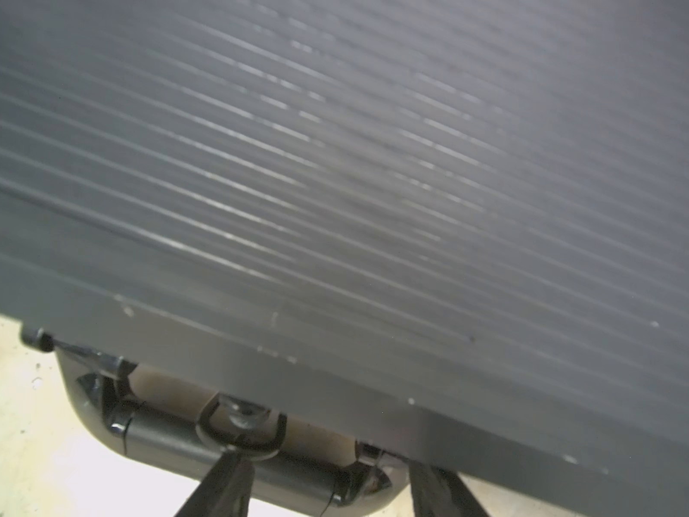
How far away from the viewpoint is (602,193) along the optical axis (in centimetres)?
7.8

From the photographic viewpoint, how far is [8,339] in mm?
125

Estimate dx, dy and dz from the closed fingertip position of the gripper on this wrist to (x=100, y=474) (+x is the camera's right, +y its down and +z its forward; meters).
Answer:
(-0.107, 0.036, 0.029)

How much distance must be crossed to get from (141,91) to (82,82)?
1.2 cm

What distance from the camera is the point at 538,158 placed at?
7.8 cm

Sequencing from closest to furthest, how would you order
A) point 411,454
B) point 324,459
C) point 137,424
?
point 411,454 → point 137,424 → point 324,459

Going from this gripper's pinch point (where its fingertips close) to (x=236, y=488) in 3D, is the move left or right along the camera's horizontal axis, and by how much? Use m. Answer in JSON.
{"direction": "left", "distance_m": 0.026}

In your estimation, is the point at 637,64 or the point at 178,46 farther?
the point at 637,64

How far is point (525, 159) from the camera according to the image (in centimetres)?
7.7

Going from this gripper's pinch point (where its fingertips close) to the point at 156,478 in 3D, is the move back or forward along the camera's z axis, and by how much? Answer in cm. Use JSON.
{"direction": "forward", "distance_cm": 3.2}

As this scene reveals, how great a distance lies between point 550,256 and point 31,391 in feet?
0.670

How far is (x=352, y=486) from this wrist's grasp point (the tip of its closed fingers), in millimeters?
41

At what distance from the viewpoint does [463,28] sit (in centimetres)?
8.2

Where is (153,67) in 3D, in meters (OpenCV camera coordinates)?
(-0.043, -0.040, 0.065)

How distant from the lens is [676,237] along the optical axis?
0.079 m

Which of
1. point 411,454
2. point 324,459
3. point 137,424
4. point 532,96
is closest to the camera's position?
point 411,454

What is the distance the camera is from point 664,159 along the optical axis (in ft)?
0.276

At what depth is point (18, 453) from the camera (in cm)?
11.9

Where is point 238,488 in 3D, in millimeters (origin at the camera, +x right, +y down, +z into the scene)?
(-28, 57, 74)

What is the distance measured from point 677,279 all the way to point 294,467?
13.6 cm

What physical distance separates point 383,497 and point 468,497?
63 mm

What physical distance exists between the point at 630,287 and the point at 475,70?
64 millimetres

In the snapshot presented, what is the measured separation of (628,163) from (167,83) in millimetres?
118

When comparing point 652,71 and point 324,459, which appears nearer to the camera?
point 652,71

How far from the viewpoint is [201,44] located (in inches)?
2.69

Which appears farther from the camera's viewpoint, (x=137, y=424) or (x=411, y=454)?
(x=137, y=424)

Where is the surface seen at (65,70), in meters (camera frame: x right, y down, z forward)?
(-0.060, -0.038, 0.062)
